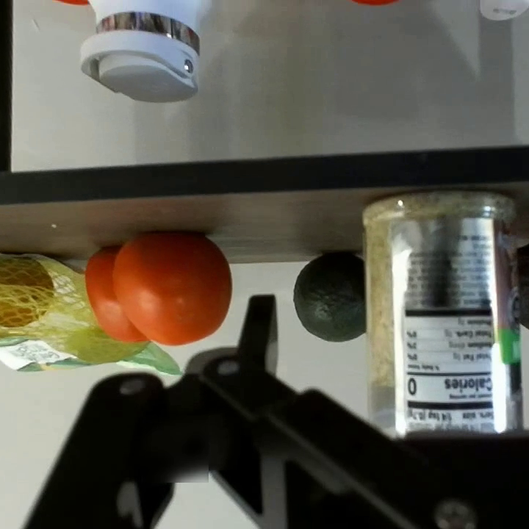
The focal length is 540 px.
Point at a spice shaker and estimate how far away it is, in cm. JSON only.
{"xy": [441, 272], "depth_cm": 17.3}
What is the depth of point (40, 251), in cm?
35.5
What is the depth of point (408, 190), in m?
0.178
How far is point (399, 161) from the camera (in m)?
0.175
